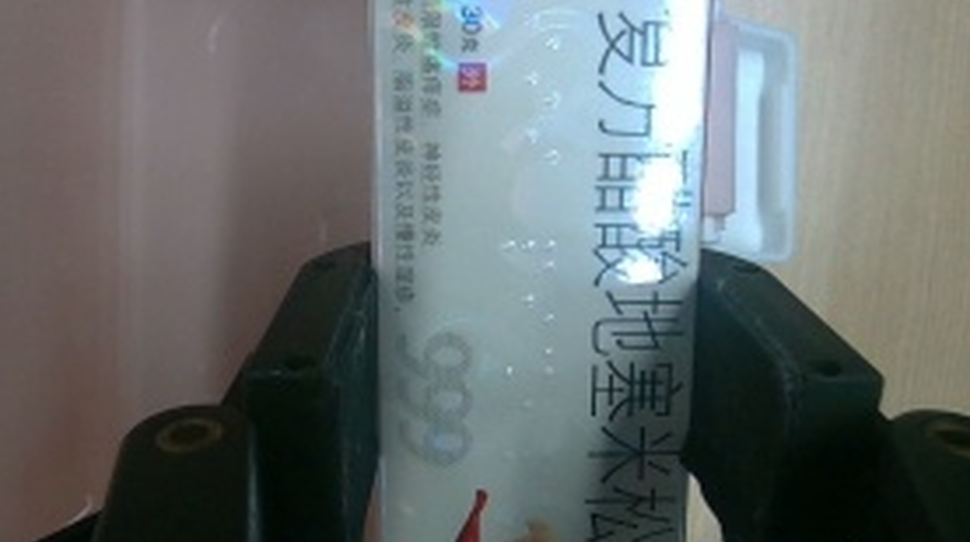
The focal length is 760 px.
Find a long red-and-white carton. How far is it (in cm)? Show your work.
Location: (541, 215)
Edge pixels: (376, 283), (695, 283)
Size in the image = 695 - 376 = 319 px
Real size: about 3.9 cm
Depth = focal length * real size / size in the image = 760 * 3.9 / 319 = 9.3 cm
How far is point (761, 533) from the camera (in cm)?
7.7
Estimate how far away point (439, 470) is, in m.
0.095
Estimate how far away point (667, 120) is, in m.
0.092
